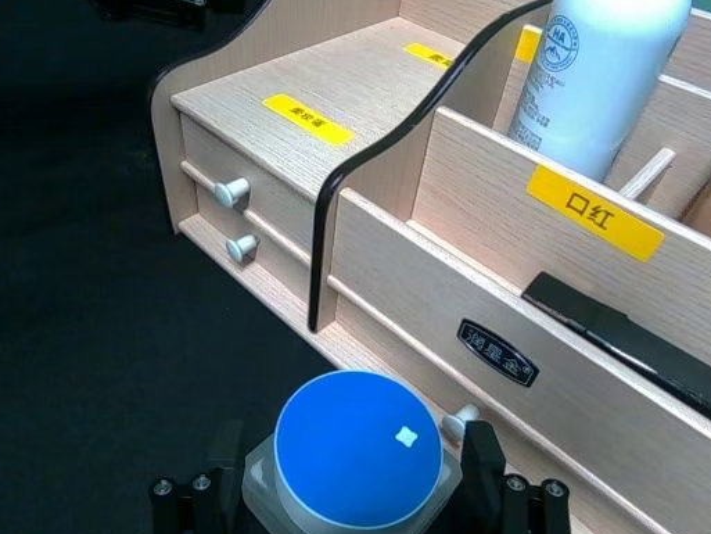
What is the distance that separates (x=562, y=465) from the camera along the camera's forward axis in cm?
19.3

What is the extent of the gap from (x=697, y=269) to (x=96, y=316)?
0.25m

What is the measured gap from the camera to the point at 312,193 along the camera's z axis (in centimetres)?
21.6

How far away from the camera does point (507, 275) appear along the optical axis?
242 millimetres

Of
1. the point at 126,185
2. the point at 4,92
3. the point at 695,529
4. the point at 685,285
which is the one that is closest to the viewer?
the point at 695,529

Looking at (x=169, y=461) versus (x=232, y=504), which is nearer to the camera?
(x=232, y=504)

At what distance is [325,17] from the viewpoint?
30.5 centimetres

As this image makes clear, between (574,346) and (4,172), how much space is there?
0.34 meters

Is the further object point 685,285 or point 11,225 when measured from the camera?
point 11,225

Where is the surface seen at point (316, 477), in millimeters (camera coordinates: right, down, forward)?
(-12, 63, 164)

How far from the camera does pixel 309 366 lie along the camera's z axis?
25.6 cm

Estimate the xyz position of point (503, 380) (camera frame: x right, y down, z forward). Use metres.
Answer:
(0.051, 0.040, 0.193)

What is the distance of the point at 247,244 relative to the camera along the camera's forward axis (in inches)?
10.78

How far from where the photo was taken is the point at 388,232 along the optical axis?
19.6cm

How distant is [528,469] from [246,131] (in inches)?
7.22

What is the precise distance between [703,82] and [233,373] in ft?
0.83

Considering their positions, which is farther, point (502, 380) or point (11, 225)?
point (11, 225)

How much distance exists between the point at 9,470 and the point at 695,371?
25.9cm

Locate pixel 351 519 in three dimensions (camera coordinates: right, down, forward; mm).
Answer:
(-1, 72, 156)

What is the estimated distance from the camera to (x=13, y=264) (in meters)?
0.28

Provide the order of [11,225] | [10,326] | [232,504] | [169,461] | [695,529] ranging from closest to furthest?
[232,504] → [695,529] → [169,461] → [10,326] → [11,225]

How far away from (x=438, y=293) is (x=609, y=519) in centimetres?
10.0

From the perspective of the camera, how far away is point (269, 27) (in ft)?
0.92
